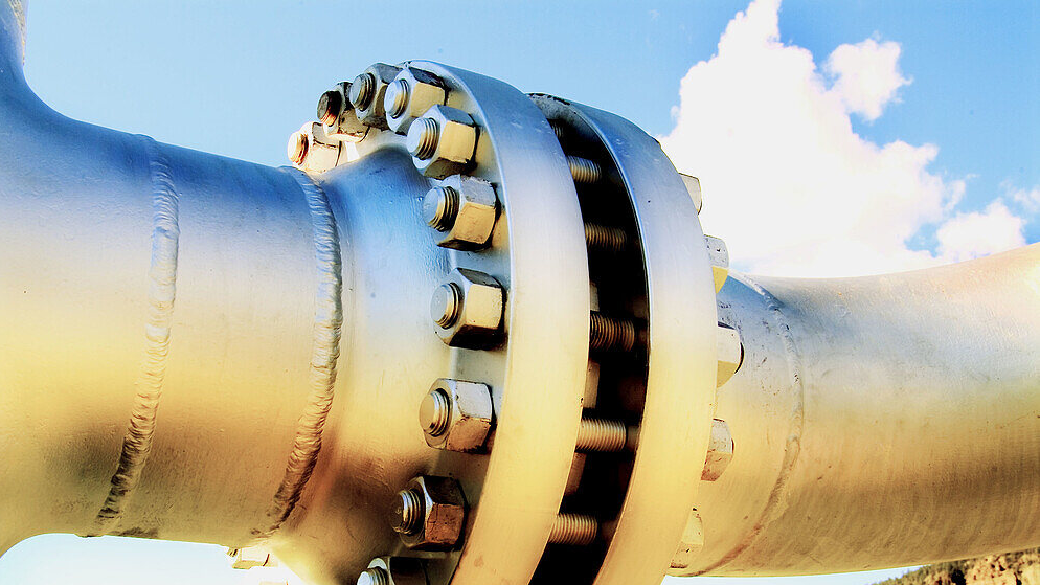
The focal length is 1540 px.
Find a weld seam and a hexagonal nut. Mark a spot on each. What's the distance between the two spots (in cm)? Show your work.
Weld seam: at (153, 337), depth ≈ 119.3 cm
Hexagonal nut: at (468, 309), depth ≈ 120.2 cm
Gap across the image ≈ 24.5 cm
Depth gap = 120.2 - 119.3 = 0.9 cm
Distance = √(gap across the image² + depth gap²) = √(24.5² + 0.9²) = 24.5 cm
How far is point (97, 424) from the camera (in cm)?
120.2
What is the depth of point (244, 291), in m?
1.230
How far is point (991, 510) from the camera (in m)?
1.542
